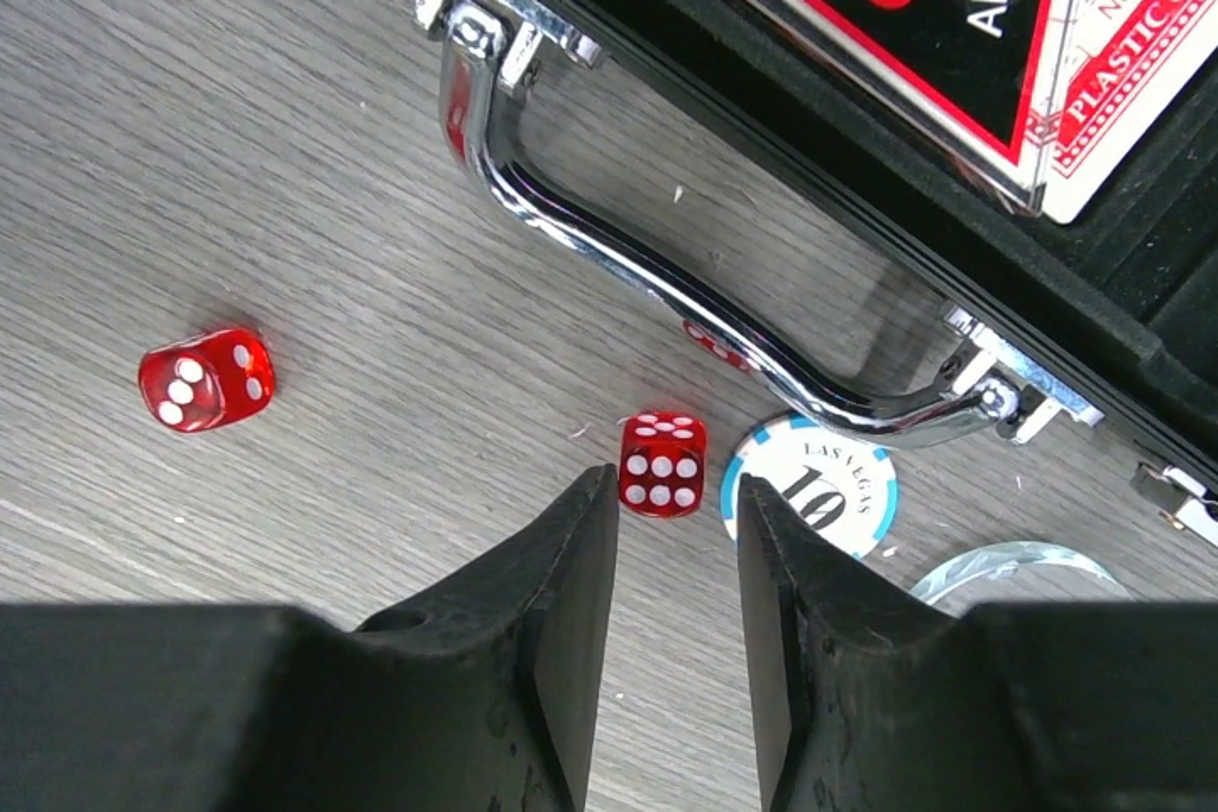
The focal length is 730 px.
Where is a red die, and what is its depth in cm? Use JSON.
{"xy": [207, 376], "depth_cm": 14.4}
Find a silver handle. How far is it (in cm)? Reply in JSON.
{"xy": [960, 405], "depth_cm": 13.2}
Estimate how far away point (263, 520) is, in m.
0.17
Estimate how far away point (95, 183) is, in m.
0.15
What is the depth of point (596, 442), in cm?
16.6
